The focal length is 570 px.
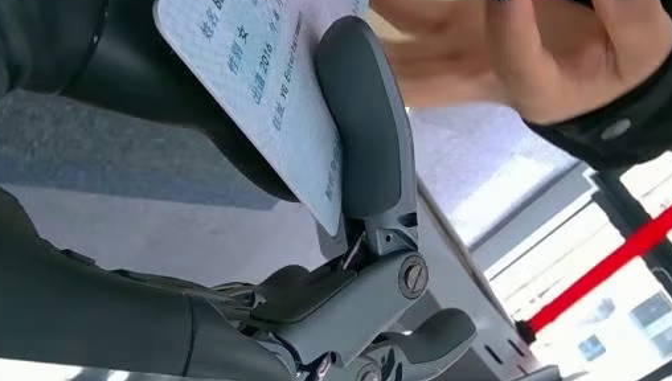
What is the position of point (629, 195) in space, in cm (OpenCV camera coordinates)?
(175.6, 2.8, 329.4)

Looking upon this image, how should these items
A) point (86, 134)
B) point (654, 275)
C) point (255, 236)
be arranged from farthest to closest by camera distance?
1. point (654, 275)
2. point (255, 236)
3. point (86, 134)

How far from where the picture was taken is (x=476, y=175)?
2787 millimetres

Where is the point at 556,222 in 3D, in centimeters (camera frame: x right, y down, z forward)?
(137.8, 20.2, 347.6)

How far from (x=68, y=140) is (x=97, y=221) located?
376 millimetres

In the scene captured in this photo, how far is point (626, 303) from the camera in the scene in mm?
3252

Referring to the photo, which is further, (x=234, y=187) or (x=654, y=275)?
(x=654, y=275)

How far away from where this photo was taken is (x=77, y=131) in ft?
4.78

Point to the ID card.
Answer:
(267,27)

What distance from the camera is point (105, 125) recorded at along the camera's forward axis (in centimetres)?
147.8

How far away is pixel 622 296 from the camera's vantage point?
3.27m

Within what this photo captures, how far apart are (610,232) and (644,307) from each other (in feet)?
1.56

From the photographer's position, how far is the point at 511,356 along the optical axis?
3.785 feet

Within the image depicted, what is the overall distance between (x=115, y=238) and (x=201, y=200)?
29.3 cm

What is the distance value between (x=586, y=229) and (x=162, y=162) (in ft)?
9.01

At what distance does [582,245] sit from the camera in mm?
3461

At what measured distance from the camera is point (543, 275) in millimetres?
3611

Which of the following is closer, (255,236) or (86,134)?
(86,134)
